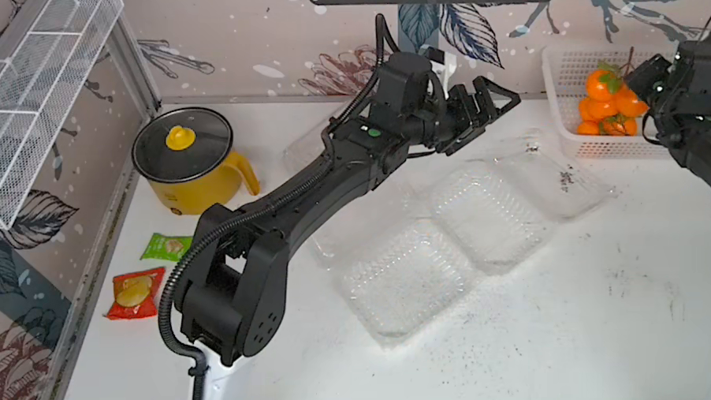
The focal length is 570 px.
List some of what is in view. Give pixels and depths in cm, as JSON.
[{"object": "yellow pot with black lid", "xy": [190, 163], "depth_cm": 105.0}]
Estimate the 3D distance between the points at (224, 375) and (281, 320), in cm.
7.3
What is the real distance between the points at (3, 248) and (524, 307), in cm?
79.1
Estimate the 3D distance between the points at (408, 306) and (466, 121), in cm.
33.9
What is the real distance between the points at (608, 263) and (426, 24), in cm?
56.5
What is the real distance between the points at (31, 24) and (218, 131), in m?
0.325
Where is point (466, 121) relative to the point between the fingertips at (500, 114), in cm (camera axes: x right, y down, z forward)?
-6.3, 1.5, -8.7
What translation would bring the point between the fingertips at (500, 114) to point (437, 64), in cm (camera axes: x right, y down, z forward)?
-9.8, -7.1, -2.5
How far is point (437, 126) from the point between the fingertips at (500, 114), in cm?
13.7
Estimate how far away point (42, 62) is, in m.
0.855
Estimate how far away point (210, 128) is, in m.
1.039
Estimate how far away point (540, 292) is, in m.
0.951
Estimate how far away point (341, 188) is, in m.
0.632
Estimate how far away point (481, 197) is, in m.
1.068
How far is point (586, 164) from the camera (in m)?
1.110
